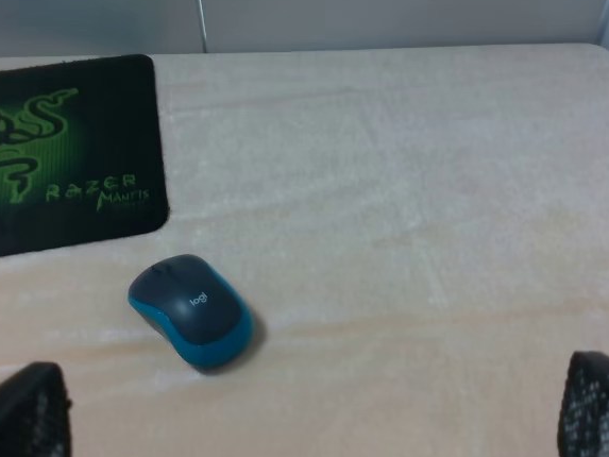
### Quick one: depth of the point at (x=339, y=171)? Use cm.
53.1

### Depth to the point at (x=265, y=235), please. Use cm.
48.2

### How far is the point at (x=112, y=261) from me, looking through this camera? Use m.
0.467

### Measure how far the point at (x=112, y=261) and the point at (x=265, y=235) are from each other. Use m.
0.114

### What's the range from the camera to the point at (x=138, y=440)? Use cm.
37.3

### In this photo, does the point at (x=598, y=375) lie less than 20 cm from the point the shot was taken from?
yes

